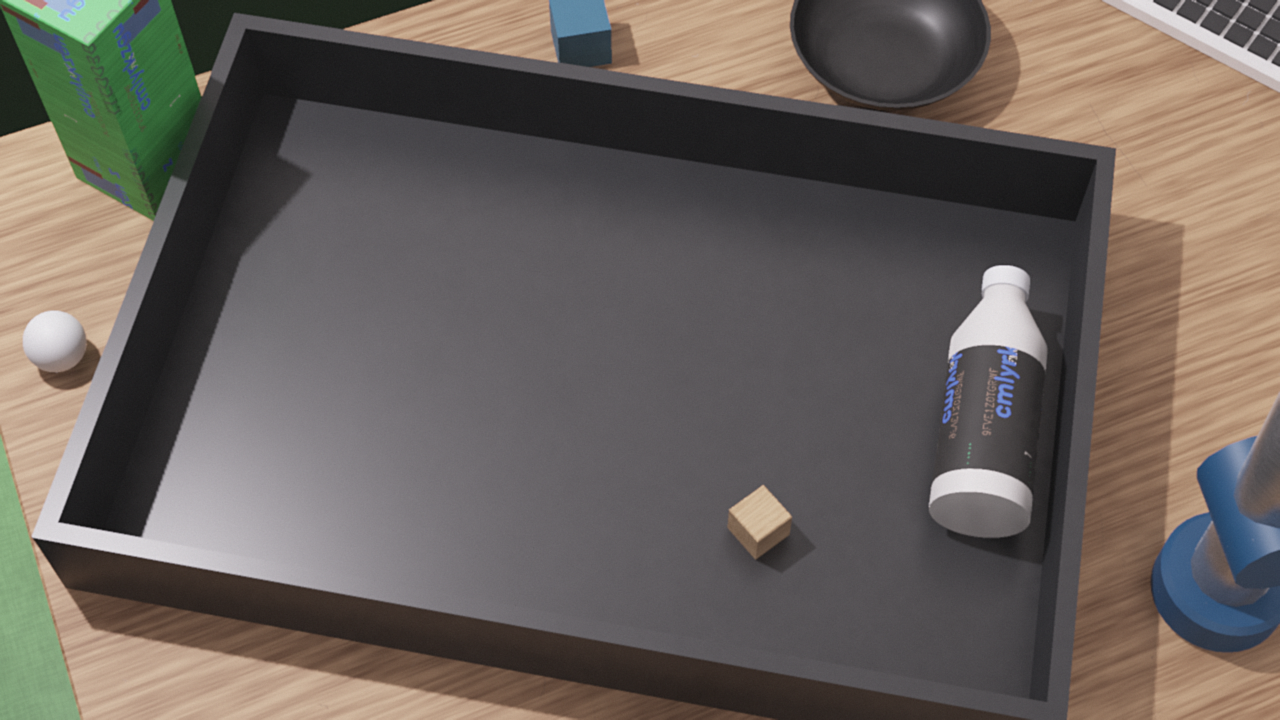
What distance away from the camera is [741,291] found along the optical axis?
50.44 inches

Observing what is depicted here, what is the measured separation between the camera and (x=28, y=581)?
1.976 meters

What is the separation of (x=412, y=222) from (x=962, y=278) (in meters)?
0.375

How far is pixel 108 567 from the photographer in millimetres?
1132

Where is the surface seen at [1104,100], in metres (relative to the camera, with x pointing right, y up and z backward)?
(0.331, 0.185, -1.364)

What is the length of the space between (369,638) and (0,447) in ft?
3.432

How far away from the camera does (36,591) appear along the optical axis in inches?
77.56

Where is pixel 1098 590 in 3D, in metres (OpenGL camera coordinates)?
(0.282, -0.142, -1.176)

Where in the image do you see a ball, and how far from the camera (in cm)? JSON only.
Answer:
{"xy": [54, 341], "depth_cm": 122.4}

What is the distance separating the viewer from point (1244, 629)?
3.700 ft

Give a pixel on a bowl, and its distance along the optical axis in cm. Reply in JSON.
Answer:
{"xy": [891, 48], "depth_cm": 138.3}

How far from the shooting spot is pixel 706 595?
1.172m

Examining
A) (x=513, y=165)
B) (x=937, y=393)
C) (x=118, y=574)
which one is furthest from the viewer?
(x=513, y=165)

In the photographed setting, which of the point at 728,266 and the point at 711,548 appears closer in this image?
the point at 711,548

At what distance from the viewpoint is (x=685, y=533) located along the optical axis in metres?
1.193

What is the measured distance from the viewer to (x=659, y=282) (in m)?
1.285

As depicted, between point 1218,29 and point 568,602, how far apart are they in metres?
0.634

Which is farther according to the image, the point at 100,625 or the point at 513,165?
the point at 513,165

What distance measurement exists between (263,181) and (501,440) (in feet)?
0.872
